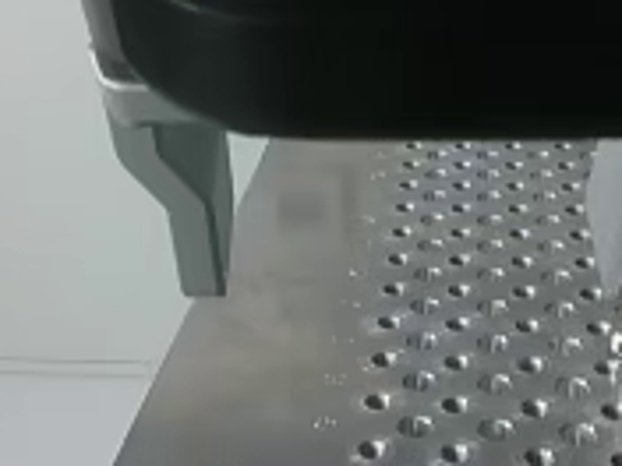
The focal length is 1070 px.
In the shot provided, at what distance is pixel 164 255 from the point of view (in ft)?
4.60

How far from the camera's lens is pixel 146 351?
147.6 centimetres

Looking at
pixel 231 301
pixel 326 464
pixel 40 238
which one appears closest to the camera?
pixel 326 464

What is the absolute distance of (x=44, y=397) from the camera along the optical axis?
1.46 meters

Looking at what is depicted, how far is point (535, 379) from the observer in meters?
0.28

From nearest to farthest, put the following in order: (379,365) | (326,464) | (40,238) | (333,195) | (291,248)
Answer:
1. (326,464)
2. (379,365)
3. (291,248)
4. (333,195)
5. (40,238)

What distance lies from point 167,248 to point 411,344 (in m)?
1.11

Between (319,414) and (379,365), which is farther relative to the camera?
(379,365)

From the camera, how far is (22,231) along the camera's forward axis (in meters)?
1.41

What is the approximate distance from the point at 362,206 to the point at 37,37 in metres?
0.98

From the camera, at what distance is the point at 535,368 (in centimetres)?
29.3

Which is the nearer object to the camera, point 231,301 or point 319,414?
point 319,414

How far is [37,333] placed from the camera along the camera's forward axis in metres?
1.49

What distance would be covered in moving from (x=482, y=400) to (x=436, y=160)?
0.535 ft

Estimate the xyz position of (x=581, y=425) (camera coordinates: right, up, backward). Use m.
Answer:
(0.067, -0.048, -0.267)

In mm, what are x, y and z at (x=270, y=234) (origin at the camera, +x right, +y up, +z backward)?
(-14, -1, -370)

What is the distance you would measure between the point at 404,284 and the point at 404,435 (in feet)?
0.25

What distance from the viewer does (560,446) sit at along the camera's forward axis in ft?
0.85

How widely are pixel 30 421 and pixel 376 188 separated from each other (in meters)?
1.12

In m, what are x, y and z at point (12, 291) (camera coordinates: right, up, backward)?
(-0.402, -0.079, -1.461)

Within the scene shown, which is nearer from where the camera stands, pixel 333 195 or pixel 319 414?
pixel 319 414

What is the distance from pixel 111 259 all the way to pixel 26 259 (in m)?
0.12

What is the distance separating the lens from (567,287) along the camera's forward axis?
328 mm
